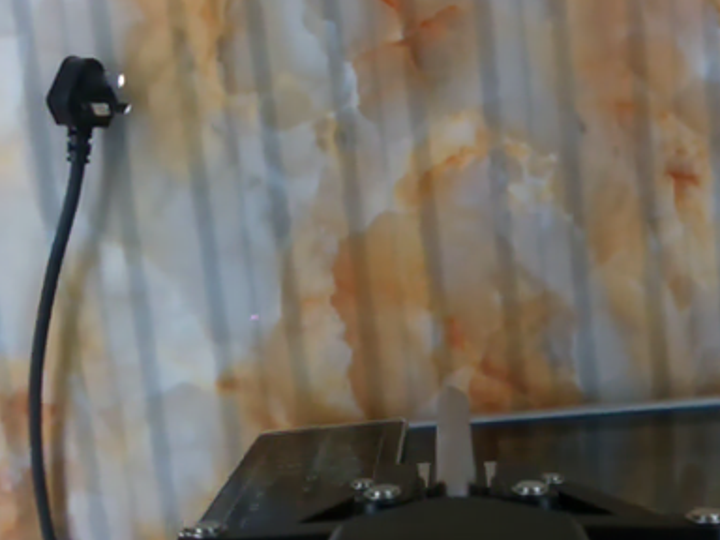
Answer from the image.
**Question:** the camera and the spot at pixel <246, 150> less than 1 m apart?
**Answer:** yes

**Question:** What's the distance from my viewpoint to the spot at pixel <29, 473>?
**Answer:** Close to 50.1 cm.

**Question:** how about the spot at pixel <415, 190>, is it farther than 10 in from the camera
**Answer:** yes

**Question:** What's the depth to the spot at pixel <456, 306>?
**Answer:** It's roughly 46.5 cm from the lens.

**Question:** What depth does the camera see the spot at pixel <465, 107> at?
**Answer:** Approximately 45.1 cm.

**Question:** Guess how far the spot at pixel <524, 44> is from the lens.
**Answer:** It's 44.4 cm away.

